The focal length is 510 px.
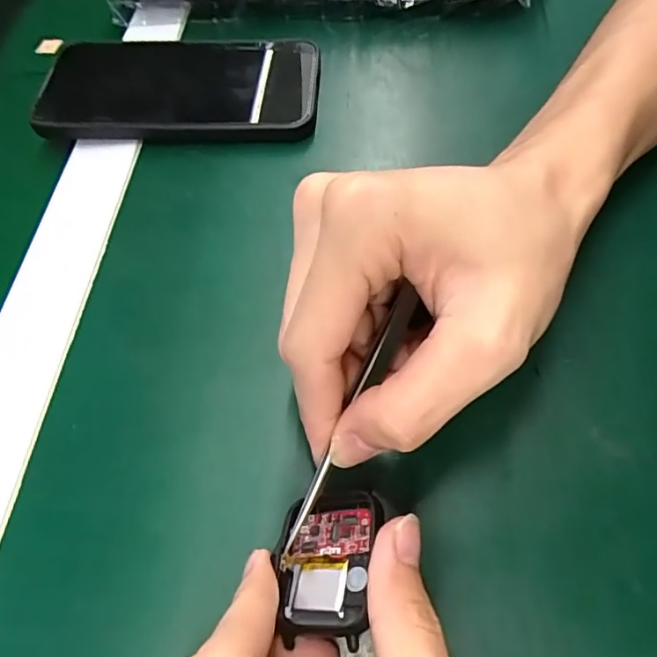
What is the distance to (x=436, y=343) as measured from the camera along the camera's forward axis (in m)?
0.156

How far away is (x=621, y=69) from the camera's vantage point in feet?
0.683

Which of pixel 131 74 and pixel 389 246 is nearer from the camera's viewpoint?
pixel 389 246

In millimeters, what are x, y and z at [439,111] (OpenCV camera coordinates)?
(65, -126, 294)

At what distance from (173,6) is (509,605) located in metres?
0.399

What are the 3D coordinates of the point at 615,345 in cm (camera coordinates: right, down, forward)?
(12.0, 0.7, 21.2)

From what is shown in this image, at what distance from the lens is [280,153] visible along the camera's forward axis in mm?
283

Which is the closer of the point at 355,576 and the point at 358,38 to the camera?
the point at 355,576

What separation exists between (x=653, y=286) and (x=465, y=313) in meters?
0.128

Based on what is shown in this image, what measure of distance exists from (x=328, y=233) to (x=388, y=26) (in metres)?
0.249

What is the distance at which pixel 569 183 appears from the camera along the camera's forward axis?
0.183m

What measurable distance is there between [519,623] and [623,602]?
0.037 metres

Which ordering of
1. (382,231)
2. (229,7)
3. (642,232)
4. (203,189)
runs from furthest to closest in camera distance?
(229,7), (203,189), (642,232), (382,231)

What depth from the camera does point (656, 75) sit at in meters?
0.211

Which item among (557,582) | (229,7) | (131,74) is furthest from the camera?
(229,7)

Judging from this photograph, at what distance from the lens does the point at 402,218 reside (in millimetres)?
147

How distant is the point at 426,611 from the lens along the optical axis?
141 millimetres

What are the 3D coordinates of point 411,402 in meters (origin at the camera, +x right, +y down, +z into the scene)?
(0.025, 0.022, 0.151)

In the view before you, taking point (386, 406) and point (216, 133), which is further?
point (216, 133)

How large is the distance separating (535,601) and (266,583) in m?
0.089

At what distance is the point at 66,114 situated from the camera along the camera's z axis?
0.933 feet

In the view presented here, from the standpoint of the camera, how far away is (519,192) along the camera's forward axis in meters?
0.167

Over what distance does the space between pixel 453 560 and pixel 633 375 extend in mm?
104
